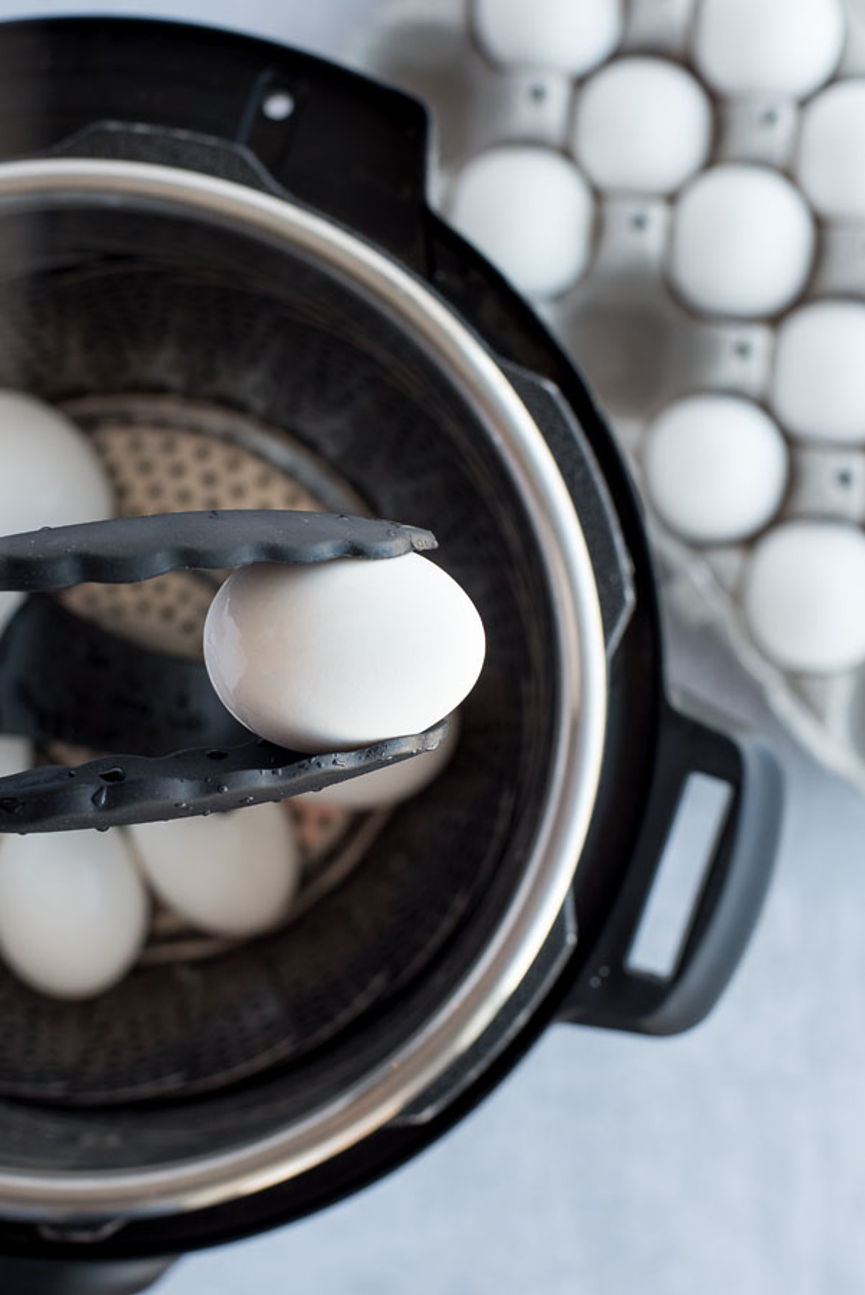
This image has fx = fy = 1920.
Q1. how far away is the pot handle near (713, 901) from the camera in this shot
A1. That's 53.3 cm.

Q2. how far away is the hard-boiled egg near (343, 648) from the camera in this shot
A2. That's 40.1 cm.

Q3. how far away is the point at (629, 386) from the camera in this shot
A3. That's 63.1 cm.

Q4. how far away is the point at (187, 694) from the camera in this shot
A4. That's 55.9 cm.

Q5. how far away is the point at (246, 911) from the camera in this shot
A5. That's 56.7 cm.

Q6. how far away is the point at (474, 271) from the camera in this shot
A6. That's 49.1 cm.

